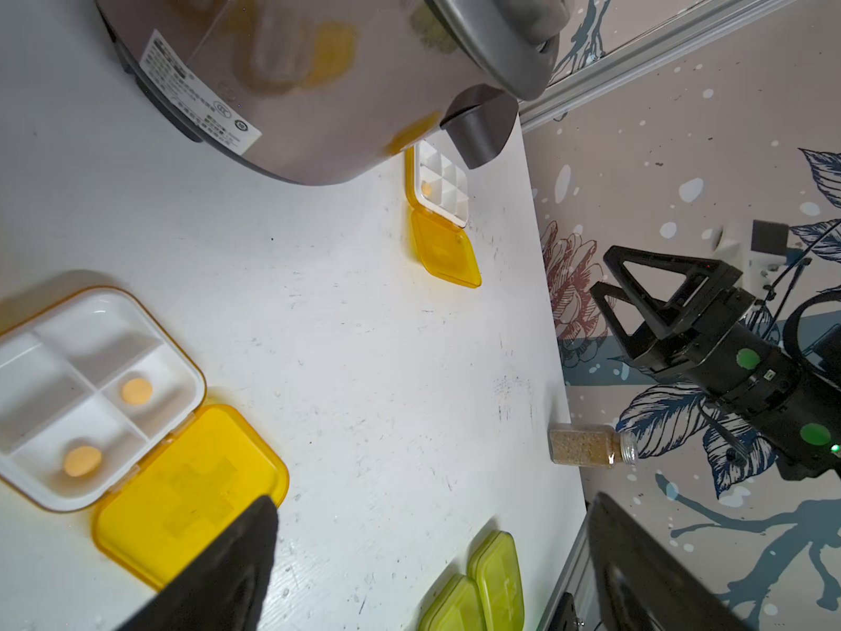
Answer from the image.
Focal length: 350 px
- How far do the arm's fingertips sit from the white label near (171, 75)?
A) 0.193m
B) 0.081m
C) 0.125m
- A
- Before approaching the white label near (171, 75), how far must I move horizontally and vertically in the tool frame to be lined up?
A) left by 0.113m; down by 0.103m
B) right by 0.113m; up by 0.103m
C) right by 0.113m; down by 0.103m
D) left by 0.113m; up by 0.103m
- D
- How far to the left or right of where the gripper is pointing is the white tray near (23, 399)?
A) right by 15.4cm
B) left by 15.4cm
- B
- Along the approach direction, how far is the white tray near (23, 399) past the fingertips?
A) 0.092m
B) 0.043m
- B
